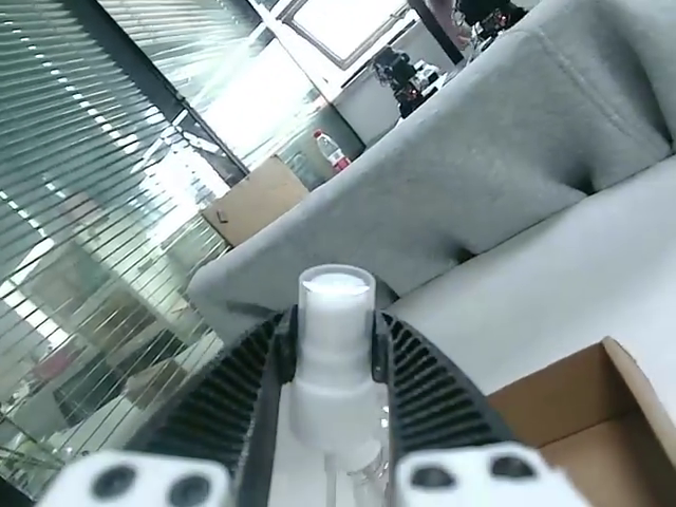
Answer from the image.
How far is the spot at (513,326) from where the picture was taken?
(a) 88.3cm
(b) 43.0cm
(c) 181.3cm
(b)
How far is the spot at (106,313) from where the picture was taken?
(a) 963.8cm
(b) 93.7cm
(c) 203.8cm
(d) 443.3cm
(b)
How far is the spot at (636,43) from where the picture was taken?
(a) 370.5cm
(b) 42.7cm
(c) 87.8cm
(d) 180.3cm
(b)
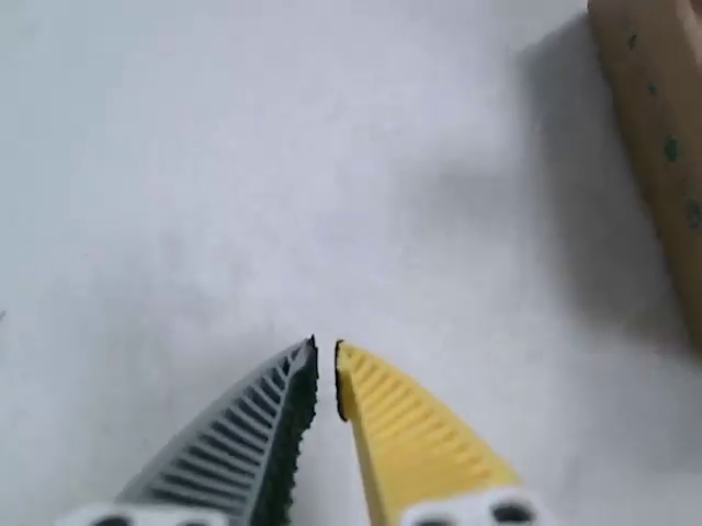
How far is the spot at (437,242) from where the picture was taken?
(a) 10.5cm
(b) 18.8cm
(b)
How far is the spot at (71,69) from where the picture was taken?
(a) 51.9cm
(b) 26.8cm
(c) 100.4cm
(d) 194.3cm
(b)
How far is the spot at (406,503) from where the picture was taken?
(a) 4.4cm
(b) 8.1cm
(b)
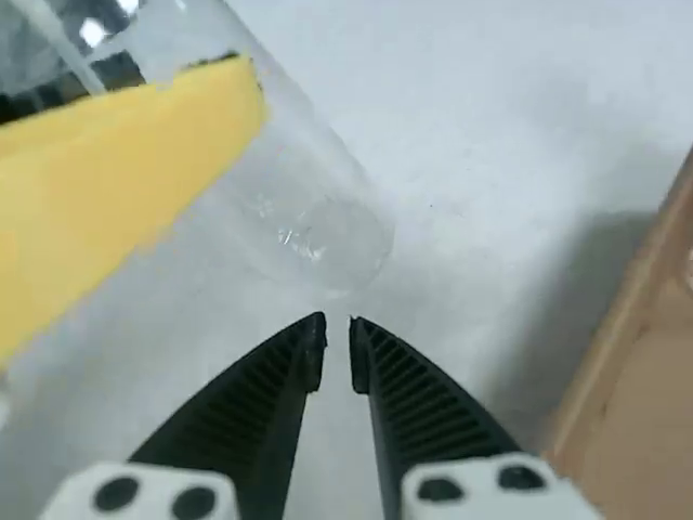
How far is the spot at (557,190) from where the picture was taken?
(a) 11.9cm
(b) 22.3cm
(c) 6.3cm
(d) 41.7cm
(b)
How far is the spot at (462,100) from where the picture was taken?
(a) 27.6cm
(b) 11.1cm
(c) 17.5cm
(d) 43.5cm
(a)
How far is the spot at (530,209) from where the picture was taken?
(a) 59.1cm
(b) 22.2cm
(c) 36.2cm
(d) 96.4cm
(b)
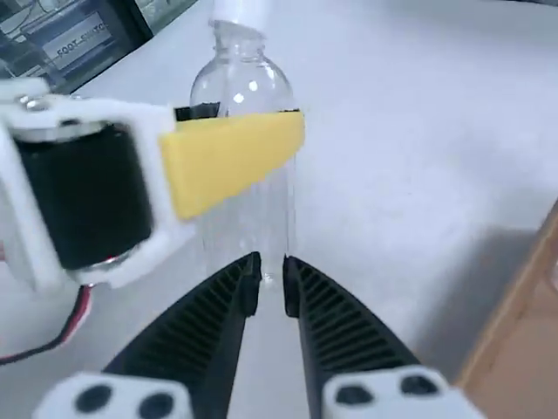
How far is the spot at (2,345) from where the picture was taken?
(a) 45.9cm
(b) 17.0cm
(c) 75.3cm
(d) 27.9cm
(d)
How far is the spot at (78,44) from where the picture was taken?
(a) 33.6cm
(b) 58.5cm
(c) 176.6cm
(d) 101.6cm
(b)
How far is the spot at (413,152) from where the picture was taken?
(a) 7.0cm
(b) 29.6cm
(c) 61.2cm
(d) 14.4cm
(b)
